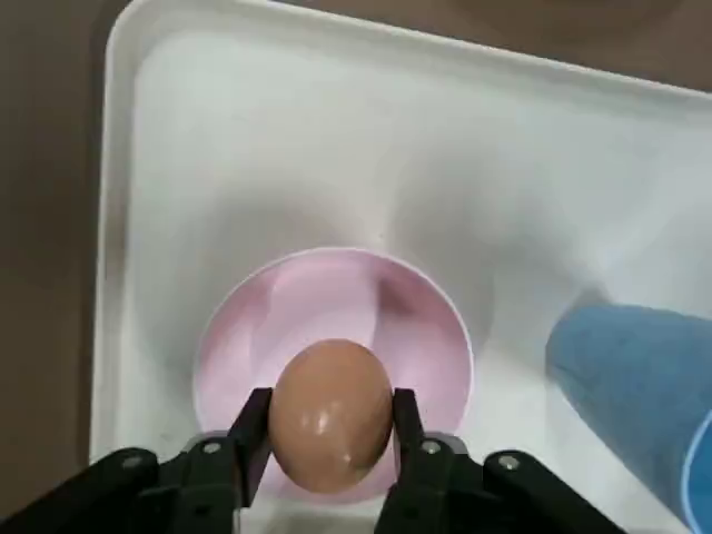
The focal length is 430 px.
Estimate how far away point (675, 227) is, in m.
0.239
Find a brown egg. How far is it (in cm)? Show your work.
Pixel: (332, 415)
Opposite edges: (329, 339), (329, 494)
Apparent size = 494 − 339 = 155 px
Real size ≈ 4.8 cm
Depth = focal length × real size ÷ apparent size = 430 × 4.8 ÷ 155 = 13.3 cm
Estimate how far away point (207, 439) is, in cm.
11.3
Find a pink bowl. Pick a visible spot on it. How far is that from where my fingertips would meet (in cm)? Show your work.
Where the fingertips would meet: pixel (335, 413), depth ≈ 15.6 cm
Pink bowl: pixel (324, 294), depth ≈ 21.9 cm
Ahead = object depth − fingertip depth = 21.9 − 15.6 = 6.3 cm
Right of the fingertips ≈ -0.9 cm
Down from the fingertips ≈ -4.0 cm
Straight-line distance = √(ahead² + right² + down²) = √(6.3² + (-0.9)² + (-4.0)²) = 7.5 cm
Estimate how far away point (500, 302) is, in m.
0.235
